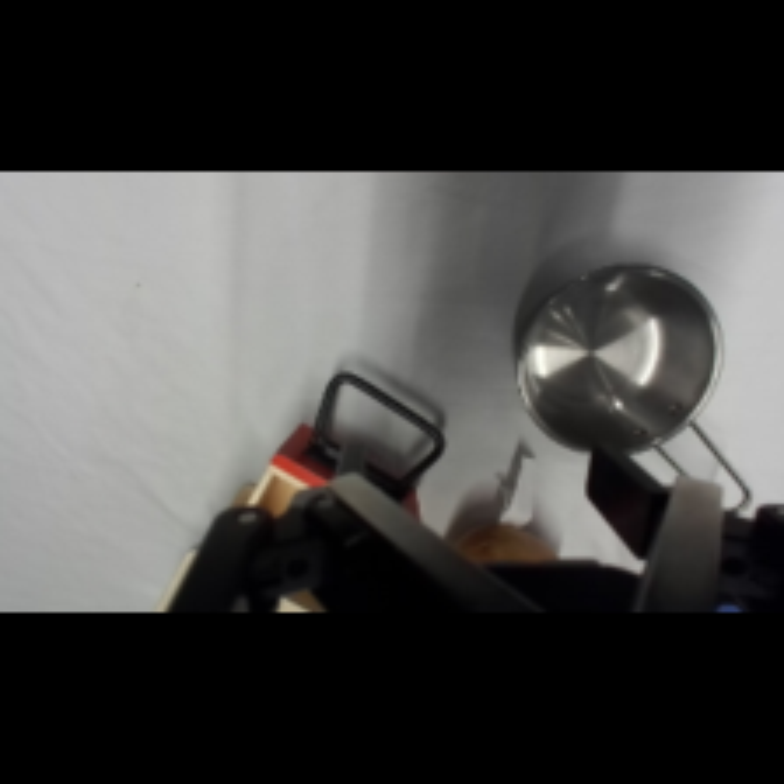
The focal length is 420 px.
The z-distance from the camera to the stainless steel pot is 33.7 cm.
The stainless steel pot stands 2.8 cm high.
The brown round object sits 32.6 cm from the camera.
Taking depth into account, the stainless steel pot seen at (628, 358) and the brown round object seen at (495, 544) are 18.1 cm apart.
